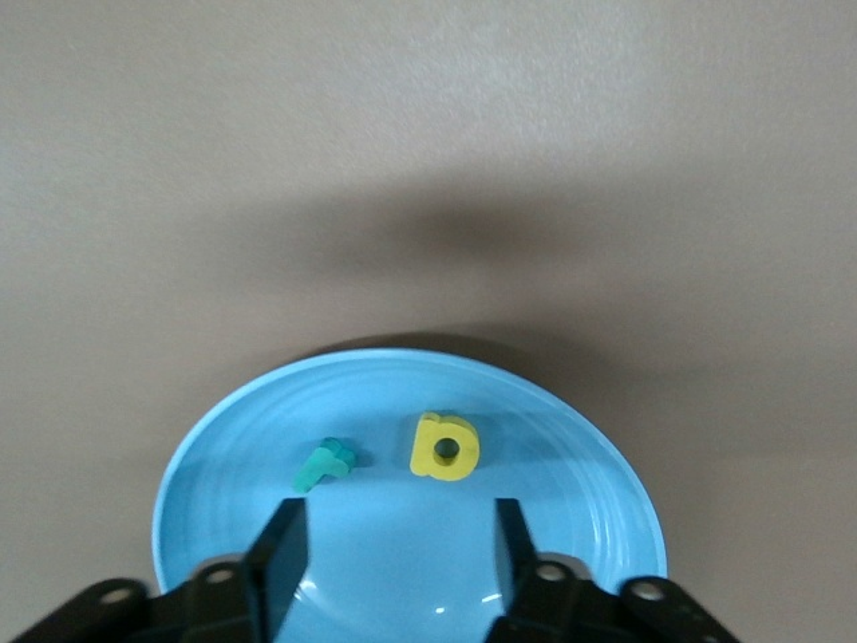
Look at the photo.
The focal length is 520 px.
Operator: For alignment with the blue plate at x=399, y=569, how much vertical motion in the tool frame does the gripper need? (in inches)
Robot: down: 1.8 inches
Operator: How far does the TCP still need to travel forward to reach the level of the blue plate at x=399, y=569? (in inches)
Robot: 2.0 inches
